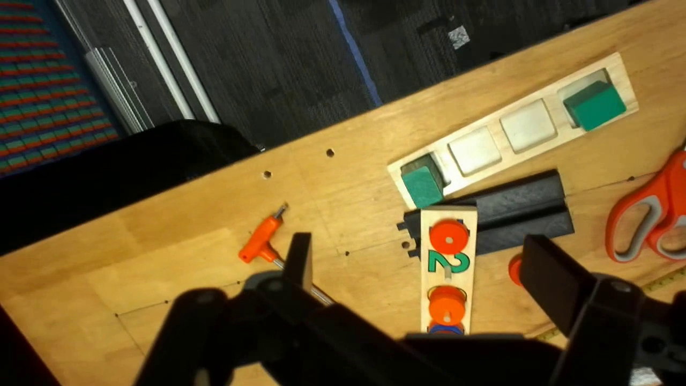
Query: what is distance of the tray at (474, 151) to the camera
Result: approximately 38.0 cm
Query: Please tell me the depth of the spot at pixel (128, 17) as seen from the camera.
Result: approximately 135.5 cm
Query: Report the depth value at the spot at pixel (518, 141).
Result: approximately 36.8 cm
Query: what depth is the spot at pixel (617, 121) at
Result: approximately 34.7 cm
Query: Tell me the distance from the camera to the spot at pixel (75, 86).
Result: approximately 128.8 cm
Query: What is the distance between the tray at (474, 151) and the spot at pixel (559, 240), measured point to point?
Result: approximately 12.9 cm
